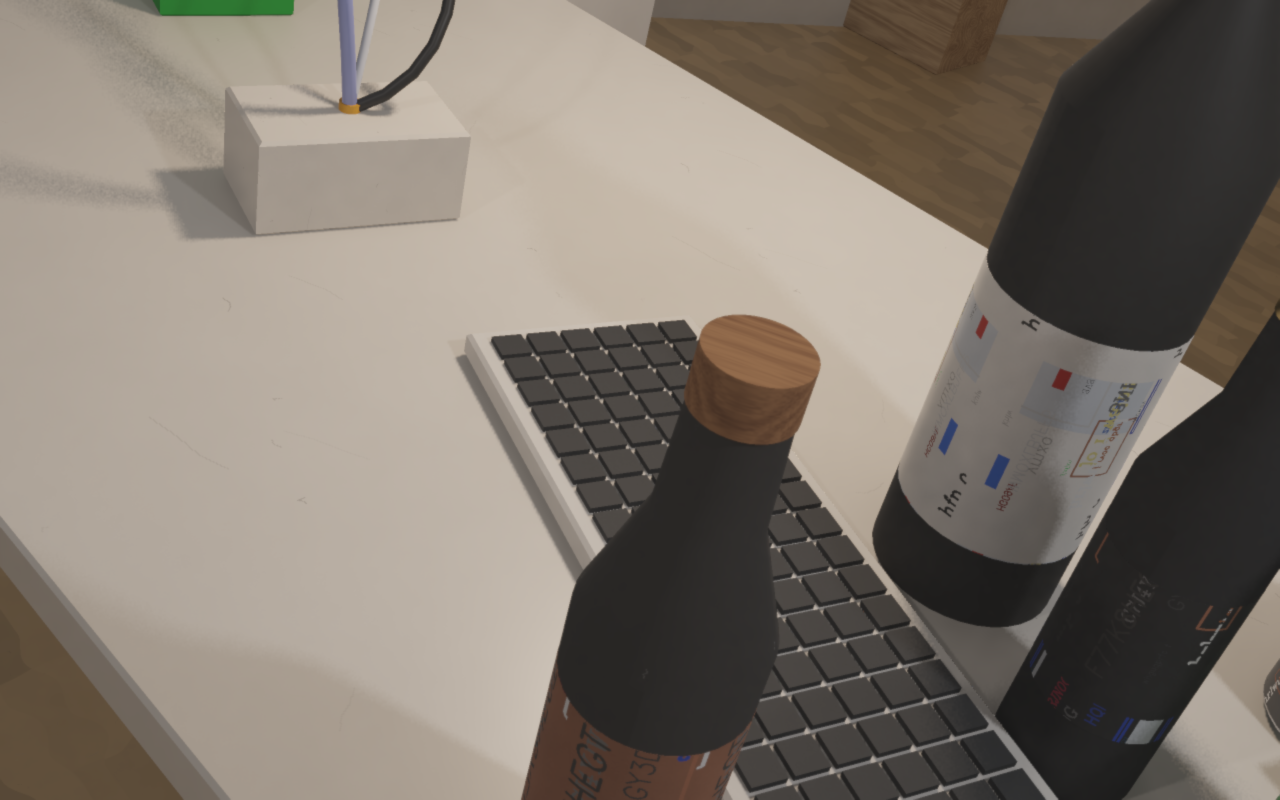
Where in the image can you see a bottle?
[682, 590]

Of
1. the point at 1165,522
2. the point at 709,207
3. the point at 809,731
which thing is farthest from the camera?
the point at 709,207

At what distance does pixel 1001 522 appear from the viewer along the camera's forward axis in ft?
1.878

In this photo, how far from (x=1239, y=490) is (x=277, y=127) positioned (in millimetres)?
510

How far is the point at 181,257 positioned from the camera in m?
0.708

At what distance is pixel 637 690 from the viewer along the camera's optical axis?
355 millimetres

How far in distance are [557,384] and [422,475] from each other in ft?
0.282

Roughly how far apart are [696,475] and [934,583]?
302mm

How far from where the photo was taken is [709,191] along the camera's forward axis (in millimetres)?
891

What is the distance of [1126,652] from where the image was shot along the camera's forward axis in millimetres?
489

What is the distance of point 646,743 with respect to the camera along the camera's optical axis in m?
0.365

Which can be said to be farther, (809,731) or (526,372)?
(526,372)

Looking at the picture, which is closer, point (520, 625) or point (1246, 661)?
point (520, 625)

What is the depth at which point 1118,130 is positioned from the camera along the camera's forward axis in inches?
18.83

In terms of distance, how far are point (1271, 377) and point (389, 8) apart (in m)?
0.764

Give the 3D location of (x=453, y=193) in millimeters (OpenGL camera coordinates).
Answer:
(-108, 120, -782)

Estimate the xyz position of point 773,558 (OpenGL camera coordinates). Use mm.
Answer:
(58, -69, -590)

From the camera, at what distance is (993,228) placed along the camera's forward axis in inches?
110.01
